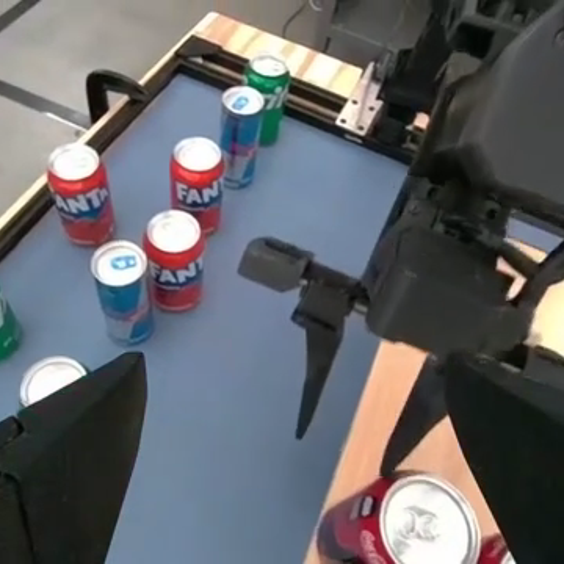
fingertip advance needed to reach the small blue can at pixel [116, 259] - 38 cm
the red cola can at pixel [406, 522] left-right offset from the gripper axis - right: 8 cm
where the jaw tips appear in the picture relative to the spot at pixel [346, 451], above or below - above
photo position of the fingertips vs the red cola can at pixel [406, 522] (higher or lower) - higher
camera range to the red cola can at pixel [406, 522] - 28 cm
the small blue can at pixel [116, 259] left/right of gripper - left
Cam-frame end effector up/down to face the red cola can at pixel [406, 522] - down
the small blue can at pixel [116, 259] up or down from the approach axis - down
